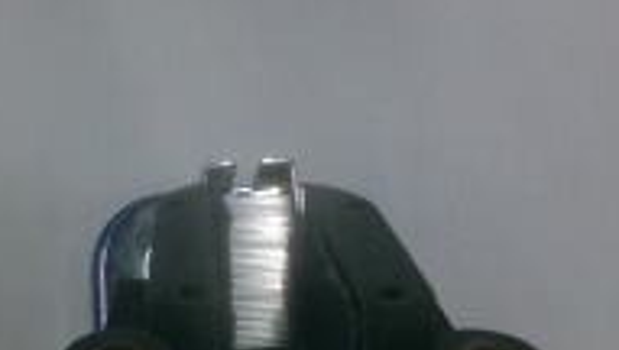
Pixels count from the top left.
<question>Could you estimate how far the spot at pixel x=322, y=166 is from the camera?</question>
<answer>6.2 inches</answer>
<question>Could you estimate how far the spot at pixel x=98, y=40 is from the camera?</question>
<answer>6.3 inches</answer>
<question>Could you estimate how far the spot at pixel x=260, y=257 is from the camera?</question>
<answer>3.8 inches</answer>
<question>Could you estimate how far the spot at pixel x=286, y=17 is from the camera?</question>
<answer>6.7 inches</answer>
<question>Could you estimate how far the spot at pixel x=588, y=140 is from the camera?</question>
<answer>6.7 inches</answer>
